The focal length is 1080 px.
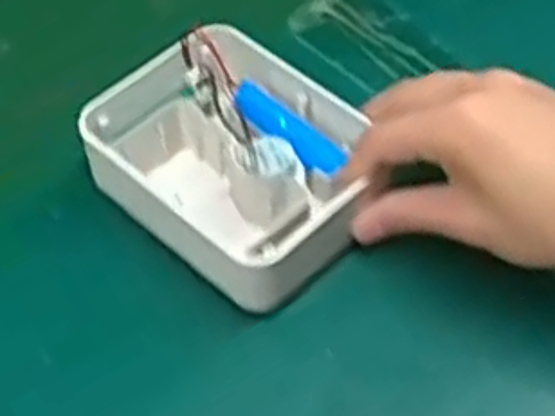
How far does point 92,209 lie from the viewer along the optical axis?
0.521 meters

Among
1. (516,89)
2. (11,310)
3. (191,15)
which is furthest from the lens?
(191,15)

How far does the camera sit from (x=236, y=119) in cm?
53.5

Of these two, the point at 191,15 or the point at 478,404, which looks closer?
the point at 478,404

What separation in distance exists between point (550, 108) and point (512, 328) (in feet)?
0.343

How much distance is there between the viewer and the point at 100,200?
1.718 feet

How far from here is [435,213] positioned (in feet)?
1.546

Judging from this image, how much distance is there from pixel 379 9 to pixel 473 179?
0.187 meters

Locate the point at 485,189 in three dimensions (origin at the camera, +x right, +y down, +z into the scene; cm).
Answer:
(8.5, -0.7, 44.4)

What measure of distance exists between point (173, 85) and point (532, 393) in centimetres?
22.1

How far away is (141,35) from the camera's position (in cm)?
63.7

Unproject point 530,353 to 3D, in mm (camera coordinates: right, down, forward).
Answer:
(113, 65, 482)

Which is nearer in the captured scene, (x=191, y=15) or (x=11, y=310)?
(x=11, y=310)

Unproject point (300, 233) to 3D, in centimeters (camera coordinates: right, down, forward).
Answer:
(1.0, 1.1, 47.4)

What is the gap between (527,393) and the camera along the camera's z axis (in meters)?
0.468

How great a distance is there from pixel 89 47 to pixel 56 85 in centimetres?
4.0

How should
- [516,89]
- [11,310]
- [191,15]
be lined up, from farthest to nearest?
[191,15] > [11,310] > [516,89]

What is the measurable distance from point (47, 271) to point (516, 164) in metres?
0.221

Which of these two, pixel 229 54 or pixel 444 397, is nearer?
pixel 444 397

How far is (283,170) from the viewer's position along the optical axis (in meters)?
0.490

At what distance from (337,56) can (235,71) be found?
0.078 m

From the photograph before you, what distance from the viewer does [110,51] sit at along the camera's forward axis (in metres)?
0.634

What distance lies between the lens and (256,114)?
525 millimetres
